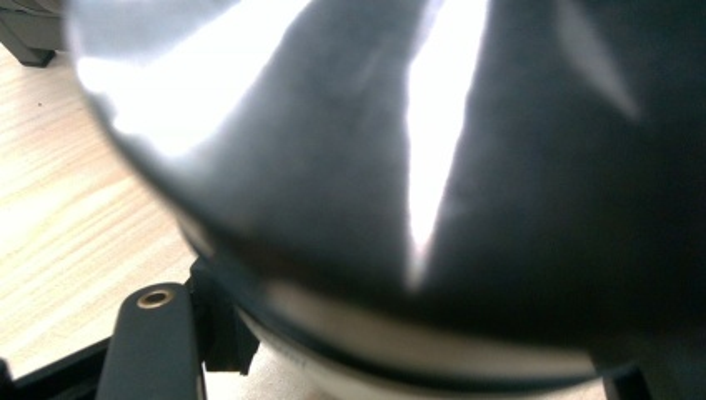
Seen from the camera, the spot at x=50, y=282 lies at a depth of 0.14 m.
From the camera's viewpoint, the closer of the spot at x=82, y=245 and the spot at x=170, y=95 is the spot at x=82, y=245.
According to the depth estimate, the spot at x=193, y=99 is 0.17 m from the camera.
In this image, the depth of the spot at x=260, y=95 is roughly 0.17 m.
